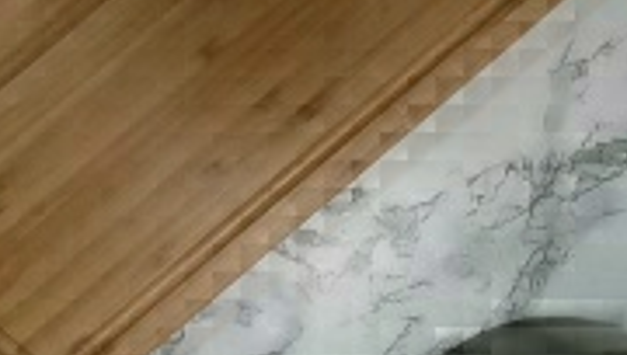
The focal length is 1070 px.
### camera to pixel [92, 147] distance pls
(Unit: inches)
Its depth is about 19.1in.

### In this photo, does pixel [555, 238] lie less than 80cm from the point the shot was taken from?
yes

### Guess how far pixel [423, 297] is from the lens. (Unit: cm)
Its depth is about 49.9cm.

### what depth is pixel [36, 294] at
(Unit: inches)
About 19.1in.

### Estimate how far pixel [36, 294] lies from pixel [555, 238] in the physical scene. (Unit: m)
About 0.239m apart.

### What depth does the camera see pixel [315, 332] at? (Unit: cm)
That's 49.7cm.

